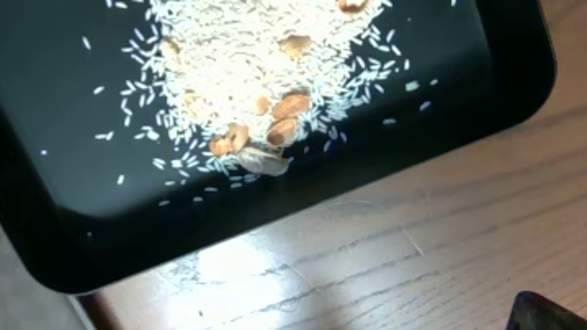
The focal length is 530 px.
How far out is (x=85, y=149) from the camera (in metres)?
0.28

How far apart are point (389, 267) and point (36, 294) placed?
208mm

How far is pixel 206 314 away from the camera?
0.32 metres

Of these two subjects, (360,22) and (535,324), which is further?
(360,22)

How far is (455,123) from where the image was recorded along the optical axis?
0.925 feet

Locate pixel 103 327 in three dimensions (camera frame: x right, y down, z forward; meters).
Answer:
(-0.115, 0.099, 0.314)

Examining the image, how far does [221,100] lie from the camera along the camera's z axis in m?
0.27

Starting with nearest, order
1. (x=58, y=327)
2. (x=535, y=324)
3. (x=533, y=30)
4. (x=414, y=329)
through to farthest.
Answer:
1. (x=535, y=324)
2. (x=533, y=30)
3. (x=58, y=327)
4. (x=414, y=329)

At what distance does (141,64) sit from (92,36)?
28 millimetres

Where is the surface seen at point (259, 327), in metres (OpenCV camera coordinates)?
(-0.021, 0.098, 0.324)

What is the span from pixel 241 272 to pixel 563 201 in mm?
187

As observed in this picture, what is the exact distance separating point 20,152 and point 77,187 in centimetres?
3.5

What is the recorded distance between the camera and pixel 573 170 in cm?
31.2

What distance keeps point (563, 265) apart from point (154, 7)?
27.5 centimetres

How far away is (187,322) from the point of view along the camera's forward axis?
0.32m

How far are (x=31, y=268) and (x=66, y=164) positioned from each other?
2.29 inches

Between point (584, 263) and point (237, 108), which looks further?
point (584, 263)

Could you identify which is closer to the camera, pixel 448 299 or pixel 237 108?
pixel 237 108

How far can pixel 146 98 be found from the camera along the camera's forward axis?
272mm

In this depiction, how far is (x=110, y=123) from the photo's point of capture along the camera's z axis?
274 mm

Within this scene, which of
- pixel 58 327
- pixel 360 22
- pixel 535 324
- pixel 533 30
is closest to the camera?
pixel 535 324

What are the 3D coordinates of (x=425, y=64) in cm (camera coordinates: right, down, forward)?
(6.8, -5.2, 28.2)

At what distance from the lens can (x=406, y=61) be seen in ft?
0.92
